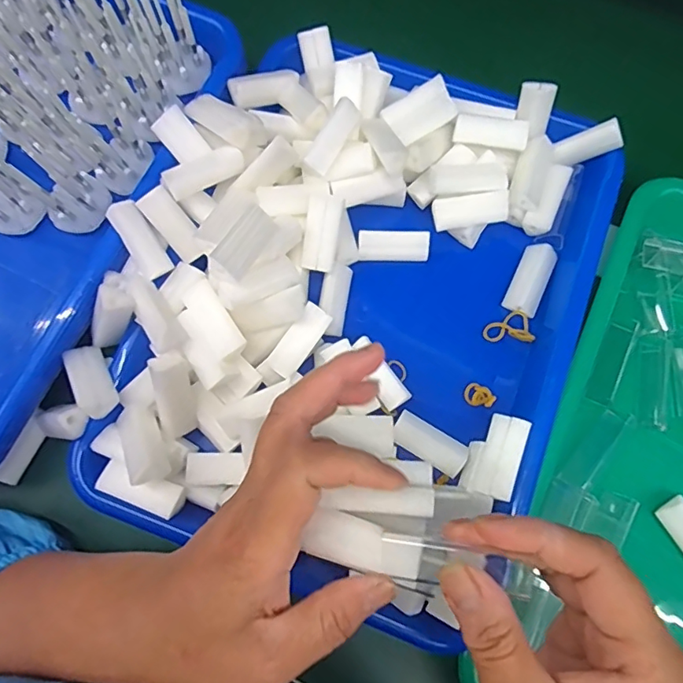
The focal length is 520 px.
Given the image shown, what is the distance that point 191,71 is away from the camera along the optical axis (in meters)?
0.35

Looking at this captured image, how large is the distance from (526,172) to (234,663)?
0.989 ft

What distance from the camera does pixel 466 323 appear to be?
1.103 feet

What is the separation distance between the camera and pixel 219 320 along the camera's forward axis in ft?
0.95

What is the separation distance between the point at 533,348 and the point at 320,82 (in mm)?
220

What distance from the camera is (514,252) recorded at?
1.126ft

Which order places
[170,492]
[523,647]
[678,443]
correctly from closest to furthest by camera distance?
[523,647], [170,492], [678,443]

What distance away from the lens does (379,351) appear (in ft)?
0.70

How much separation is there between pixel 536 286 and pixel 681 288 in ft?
0.30

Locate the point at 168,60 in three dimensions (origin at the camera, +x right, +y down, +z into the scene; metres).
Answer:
(-0.114, -0.185, 0.344)

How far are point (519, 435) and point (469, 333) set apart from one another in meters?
0.07

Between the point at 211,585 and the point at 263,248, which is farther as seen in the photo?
the point at 263,248

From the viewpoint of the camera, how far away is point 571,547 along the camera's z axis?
175mm

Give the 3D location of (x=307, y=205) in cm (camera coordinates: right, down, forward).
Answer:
(-2.1, -8.2, 31.6)

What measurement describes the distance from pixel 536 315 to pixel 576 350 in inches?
1.51

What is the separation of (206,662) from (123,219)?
23.1 cm

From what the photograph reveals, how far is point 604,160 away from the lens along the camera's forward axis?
0.34 m

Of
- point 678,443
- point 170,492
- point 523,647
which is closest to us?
point 523,647

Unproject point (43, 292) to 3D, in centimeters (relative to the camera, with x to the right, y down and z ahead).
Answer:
(-18.7, -3.1, 32.8)

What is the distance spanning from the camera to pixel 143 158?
0.33 m

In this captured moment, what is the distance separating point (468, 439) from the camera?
12.34 inches

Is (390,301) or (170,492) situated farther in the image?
(390,301)

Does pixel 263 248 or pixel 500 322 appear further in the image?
pixel 500 322
